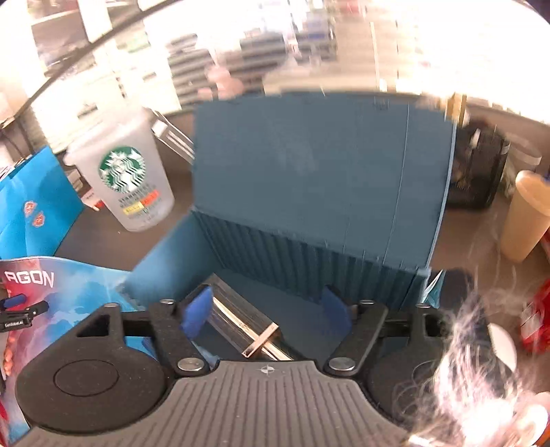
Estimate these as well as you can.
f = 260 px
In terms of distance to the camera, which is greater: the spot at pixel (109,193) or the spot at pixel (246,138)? spot at pixel (109,193)
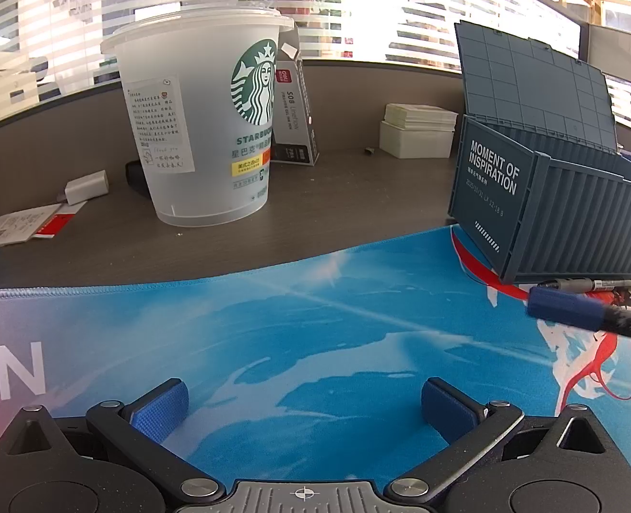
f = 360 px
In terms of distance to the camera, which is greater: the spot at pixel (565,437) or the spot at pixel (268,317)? spot at pixel (268,317)
